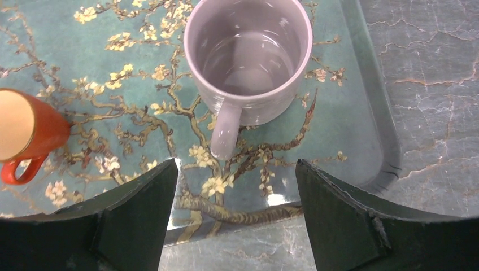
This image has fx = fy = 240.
To spot the small orange cup @ (34, 125) near the end of an edge-to-edge sweep of the photo, should the sweep begin at the right or left edge?
Answer:
Right.
Right or left: which direction should I push the small orange cup @ (34, 125) to close its gap with the photo's centre line?
Answer:
Right.
